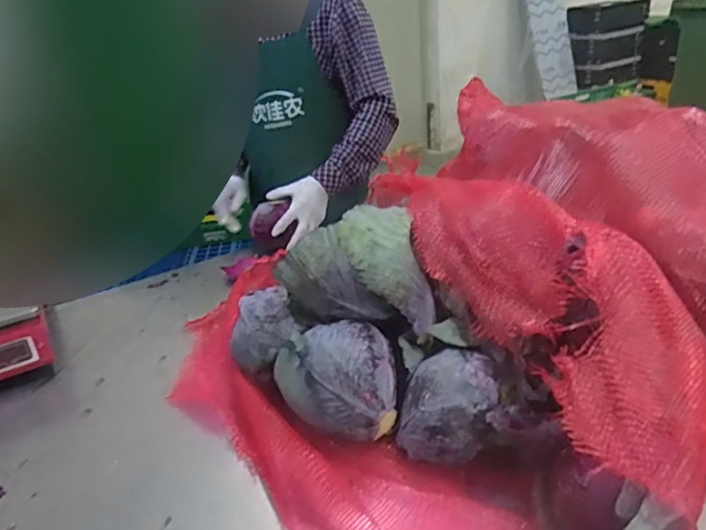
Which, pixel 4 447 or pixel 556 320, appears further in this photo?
pixel 4 447

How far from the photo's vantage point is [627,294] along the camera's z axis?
0.588 meters

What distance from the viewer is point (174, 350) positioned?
92.7cm

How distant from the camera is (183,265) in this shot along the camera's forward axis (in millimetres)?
1214

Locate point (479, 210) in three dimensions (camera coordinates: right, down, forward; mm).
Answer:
(166, -71, 714)

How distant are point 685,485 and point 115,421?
0.700 m

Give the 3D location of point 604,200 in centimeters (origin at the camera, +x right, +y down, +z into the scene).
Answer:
(35.6, -9.1, 76.6)

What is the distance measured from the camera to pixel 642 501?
47.6 centimetres

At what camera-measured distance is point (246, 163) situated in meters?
1.456

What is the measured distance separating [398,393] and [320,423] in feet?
0.344

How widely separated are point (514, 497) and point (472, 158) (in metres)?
0.577

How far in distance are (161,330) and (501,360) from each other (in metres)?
0.621

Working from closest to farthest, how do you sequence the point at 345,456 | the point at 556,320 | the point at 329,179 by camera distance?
the point at 556,320
the point at 345,456
the point at 329,179

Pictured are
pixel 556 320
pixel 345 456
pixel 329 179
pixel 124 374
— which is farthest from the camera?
pixel 329 179

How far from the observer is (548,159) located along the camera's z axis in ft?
2.742

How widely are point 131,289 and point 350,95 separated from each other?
0.647 m

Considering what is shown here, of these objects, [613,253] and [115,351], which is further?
[115,351]

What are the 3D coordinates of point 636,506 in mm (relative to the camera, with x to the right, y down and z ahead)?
(253, 216, 479)

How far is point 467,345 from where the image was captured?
67.3cm

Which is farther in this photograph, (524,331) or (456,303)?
(456,303)

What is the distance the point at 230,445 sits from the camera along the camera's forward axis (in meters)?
0.722

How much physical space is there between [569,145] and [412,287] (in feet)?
1.143

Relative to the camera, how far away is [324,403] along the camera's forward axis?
650 millimetres
